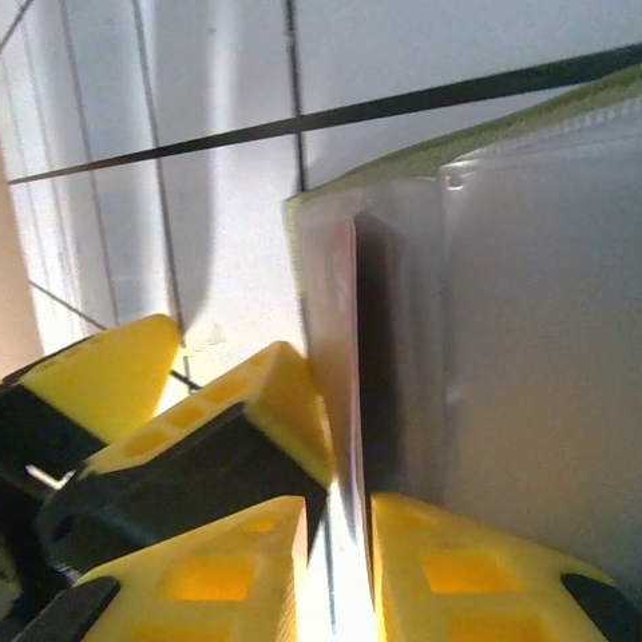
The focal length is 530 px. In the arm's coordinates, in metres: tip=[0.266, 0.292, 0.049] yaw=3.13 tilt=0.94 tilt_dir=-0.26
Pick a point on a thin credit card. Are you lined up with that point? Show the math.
Thin credit card: pixel (344, 333)
Spot straight below the gripper: (458, 462)
Offset right in the picture ≈ -0.029 m
Offset up in the picture ≈ 0.024 m
Picture right, in the arm's axes = (cos(yaw), sin(yaw)) = (cos(3.13), sin(3.13)) = (-1.000, 0.012)
Picture up, in the arm's axes = (-sin(yaw), cos(yaw)) = (-0.012, -1.000)
Move = offset right × picture right + offset up × picture up = -0.029 × (-1.000, 0.012) + 0.024 × (-0.012, -1.000) = (0.029, -0.024) m
Goal = tip + move = (0.266, 0.292) + (0.029, -0.024) = (0.295, 0.268) m
Distance to move = √(0.029² + (-0.024)²) = 0.038 m
Lined up (within 0.02 m)? 0.038 ≥ 0.02, so no
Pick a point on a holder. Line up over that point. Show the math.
Holder: pixel (498, 150)
Spot straight below the gripper: (458, 462)
Offset right in the picture ≈ 0.005 m
Offset up in the picture ≈ 0.063 m
Picture right, in the arm's axes = (cos(yaw), sin(yaw)) = (cos(3.13), sin(3.13)) = (-1.000, 0.012)
Picture up, in the arm's axes = (-sin(yaw), cos(yaw)) = (-0.012, -1.000)
Move = offset right × picture right + offset up × picture up = 0.005 × (-1.000, 0.012) + 0.063 × (-0.012, -1.000) = (-0.006, -0.063) m
Goal = tip + move = (0.266, 0.292) + (-0.006, -0.063) = (0.260, 0.229) m
Distance to move = √((-0.006)² + (-0.063)²) = 0.063 m
Lined up before the move (within 0.02 m)? 0.063 ≥ 0.02, so no
